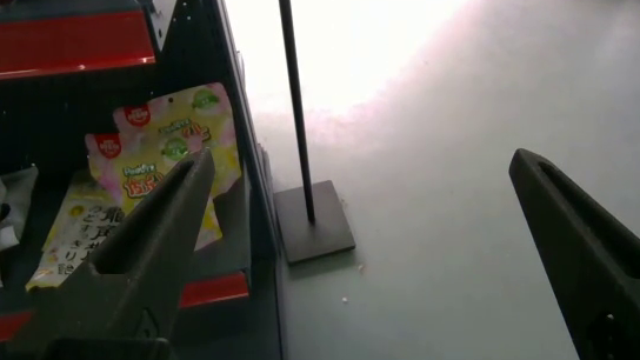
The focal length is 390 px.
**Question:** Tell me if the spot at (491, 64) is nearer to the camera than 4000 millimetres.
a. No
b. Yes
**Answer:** b

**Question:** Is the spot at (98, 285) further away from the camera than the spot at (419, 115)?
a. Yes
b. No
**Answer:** b

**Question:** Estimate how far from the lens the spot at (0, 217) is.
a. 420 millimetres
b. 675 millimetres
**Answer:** b

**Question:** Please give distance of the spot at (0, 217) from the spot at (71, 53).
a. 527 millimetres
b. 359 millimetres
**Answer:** a

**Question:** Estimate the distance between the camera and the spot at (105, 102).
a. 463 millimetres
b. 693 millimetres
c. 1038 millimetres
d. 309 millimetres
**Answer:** b

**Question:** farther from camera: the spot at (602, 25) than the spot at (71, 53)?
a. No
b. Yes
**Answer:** b

